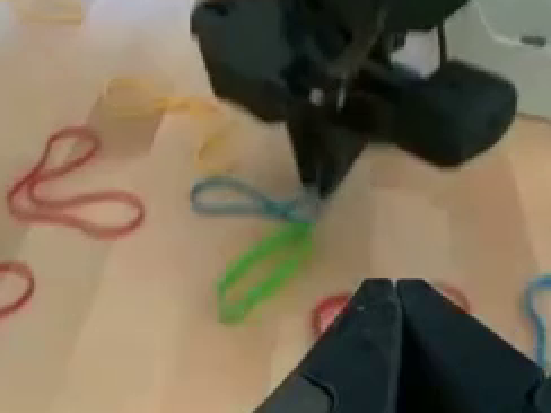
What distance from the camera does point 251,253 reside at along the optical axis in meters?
0.401

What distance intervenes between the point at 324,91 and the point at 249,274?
0.117 m

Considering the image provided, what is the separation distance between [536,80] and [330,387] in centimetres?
47.9

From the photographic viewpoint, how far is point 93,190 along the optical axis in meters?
0.434

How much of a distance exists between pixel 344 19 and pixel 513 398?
226mm

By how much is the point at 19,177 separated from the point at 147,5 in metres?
0.247

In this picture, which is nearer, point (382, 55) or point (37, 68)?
point (382, 55)

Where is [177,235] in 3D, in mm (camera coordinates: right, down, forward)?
(-54, 16, 409)

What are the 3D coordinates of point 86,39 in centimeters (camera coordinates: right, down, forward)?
(-14.7, -13.1, 57.2)

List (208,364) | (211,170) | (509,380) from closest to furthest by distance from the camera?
(509,380) < (208,364) < (211,170)

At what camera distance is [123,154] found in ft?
1.520

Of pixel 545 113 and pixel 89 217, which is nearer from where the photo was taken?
pixel 89 217

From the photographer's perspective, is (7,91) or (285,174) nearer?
(285,174)

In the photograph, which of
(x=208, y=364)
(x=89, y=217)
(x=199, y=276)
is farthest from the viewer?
(x=89, y=217)

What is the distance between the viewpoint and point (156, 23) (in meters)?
0.601

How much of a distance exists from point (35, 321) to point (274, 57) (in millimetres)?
170

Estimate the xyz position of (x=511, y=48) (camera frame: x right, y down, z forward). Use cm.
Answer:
(16.2, -10.9, 49.3)

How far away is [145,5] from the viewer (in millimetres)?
626

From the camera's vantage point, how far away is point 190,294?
0.375 m

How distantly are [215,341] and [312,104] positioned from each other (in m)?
0.122

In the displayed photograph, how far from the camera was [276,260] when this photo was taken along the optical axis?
1.305 ft

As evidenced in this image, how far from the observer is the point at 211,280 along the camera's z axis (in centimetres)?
38.3

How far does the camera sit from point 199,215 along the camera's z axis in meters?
0.422
